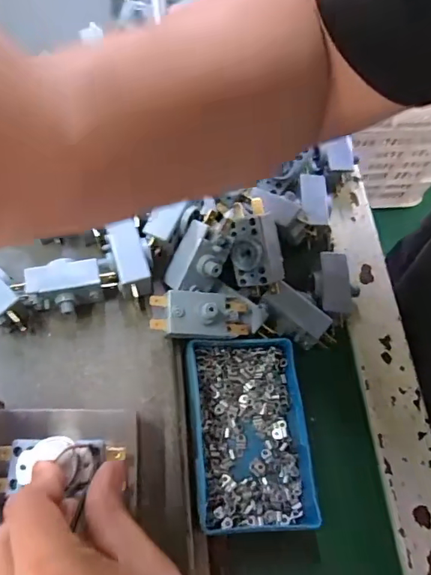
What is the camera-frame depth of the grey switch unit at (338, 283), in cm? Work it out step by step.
Edges: (335, 252), (337, 314)
True span across the view ~ 4.5 cm
Apparent span = sqrt((337 - 335)**2 + (314 - 252)**2) = 62 px
Focal length ~ 480 px
Depth = focal length * true span / apparent span = 480 * 4.5 / 62 = 34.8 cm
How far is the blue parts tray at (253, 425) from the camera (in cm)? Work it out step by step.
Edges: (244, 339), (261, 532)
True span across the view ~ 12.3 cm
Apparent span = sqrt((261 - 244)**2 + (532 - 339)**2) = 194 px
Depth = focal length * true span / apparent span = 480 * 12.3 / 194 = 30.4 cm
